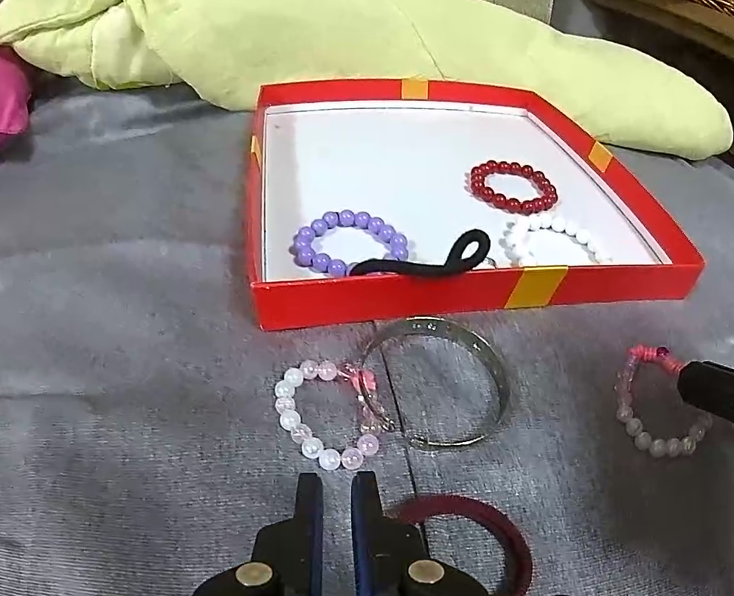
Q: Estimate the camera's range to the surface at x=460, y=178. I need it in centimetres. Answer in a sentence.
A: It's about 30.3 cm away.
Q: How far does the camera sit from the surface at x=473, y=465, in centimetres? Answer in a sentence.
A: That's 15.8 cm.
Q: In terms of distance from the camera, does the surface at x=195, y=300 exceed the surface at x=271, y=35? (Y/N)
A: N.
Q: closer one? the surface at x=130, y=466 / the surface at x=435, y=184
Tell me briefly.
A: Looks like the surface at x=130, y=466.
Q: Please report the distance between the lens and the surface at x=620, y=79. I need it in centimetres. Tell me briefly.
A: 40.7 cm.
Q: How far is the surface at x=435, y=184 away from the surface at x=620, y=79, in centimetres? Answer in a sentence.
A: They're about 31.5 cm apart.
